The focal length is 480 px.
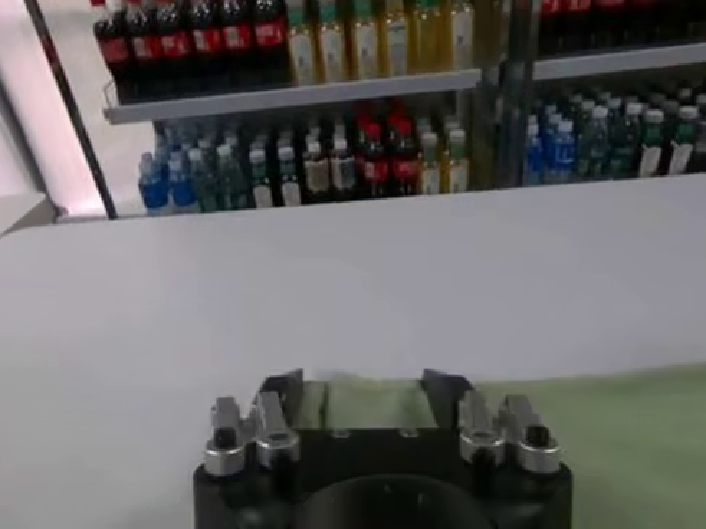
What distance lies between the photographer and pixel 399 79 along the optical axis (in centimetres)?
109.4

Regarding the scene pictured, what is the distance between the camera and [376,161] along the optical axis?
1203 mm

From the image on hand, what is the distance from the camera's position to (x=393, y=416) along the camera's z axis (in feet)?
0.795

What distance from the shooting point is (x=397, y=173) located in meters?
1.220

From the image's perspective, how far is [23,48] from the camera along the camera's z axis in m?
1.674

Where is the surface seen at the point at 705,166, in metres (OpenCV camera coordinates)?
(0.897, -0.250, 1.234)

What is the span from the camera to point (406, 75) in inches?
43.88

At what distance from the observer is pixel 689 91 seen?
1.275 metres

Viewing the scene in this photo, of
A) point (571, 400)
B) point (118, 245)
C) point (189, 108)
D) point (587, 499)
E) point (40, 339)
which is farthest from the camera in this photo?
point (189, 108)

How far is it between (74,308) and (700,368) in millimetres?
354

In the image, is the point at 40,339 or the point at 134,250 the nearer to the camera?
the point at 40,339

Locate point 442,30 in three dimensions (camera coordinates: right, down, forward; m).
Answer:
(0.200, -0.526, 1.080)

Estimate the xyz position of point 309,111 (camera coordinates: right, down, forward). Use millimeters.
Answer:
(-126, -441, 1372)

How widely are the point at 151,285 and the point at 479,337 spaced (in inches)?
8.46

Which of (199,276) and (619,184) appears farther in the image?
(619,184)

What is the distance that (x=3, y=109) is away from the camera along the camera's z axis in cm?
174.0

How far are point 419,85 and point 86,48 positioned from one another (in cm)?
99.0

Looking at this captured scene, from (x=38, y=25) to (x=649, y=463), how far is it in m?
1.195

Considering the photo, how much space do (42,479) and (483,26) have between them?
1.138 metres

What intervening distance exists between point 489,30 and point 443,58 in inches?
4.49

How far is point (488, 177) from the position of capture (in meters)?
1.204

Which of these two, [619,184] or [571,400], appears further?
[619,184]

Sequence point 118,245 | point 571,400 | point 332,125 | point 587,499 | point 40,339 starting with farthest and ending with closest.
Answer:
point 332,125 → point 118,245 → point 40,339 → point 571,400 → point 587,499
